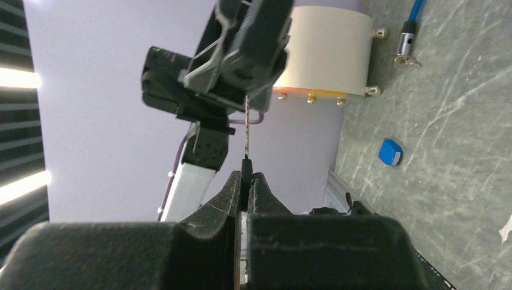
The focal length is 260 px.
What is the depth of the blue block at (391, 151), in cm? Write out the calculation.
Actual size ≈ 4.8 cm
Edges: (387, 164), (395, 141)
Apparent size = √((395 − 387)² + (164 − 141)²) = 24 px
Depth = focal length × actual size / apparent size = 260 × 4.8 / 24 = 52.0 cm
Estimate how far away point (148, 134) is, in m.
0.765
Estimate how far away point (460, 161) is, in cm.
37.9
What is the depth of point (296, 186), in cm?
86.2
